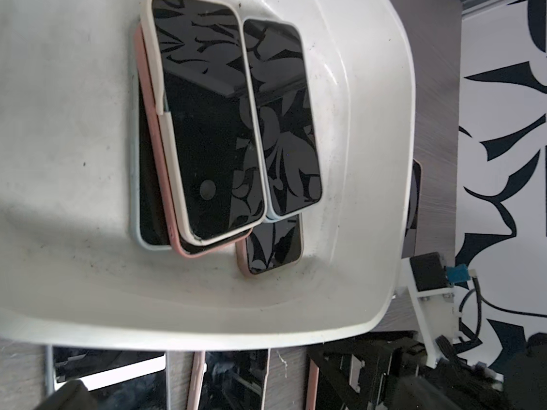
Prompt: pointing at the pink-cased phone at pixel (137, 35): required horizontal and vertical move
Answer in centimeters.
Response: 6.3cm left and 9.2cm up

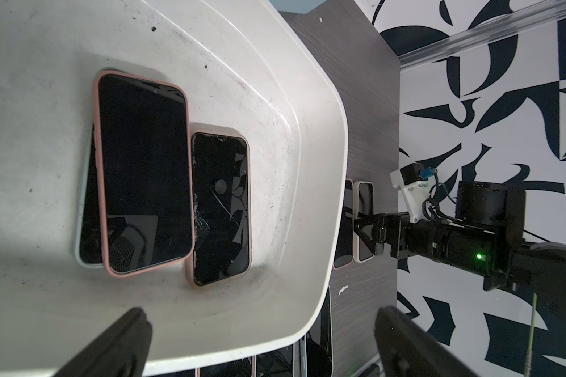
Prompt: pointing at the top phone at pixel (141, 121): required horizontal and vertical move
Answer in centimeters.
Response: 9.3cm left and 4.3cm up

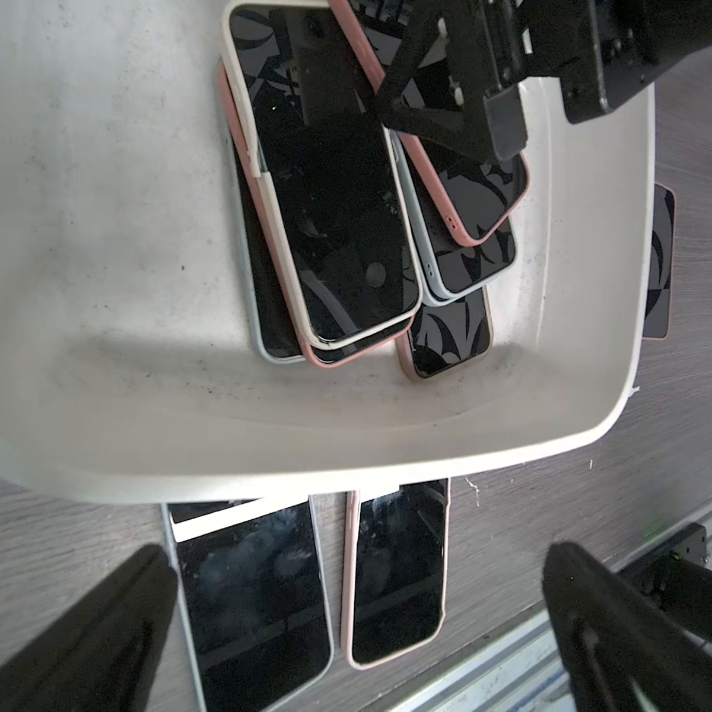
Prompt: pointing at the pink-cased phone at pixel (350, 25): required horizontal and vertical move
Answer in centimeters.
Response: 0.2cm right and 12.9cm up

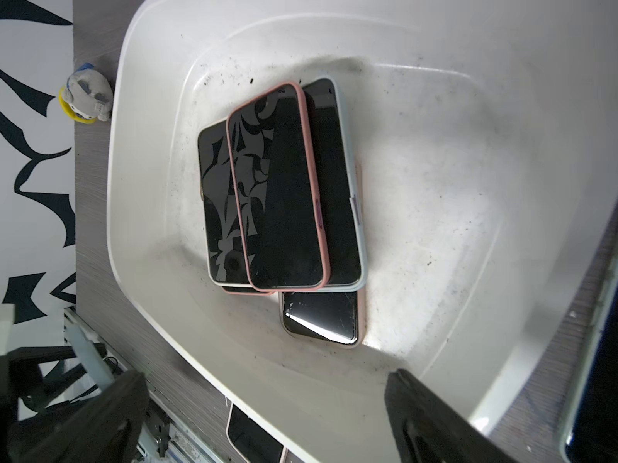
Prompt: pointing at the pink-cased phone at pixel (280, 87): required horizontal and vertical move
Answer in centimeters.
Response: 0.2cm right and 9.2cm up

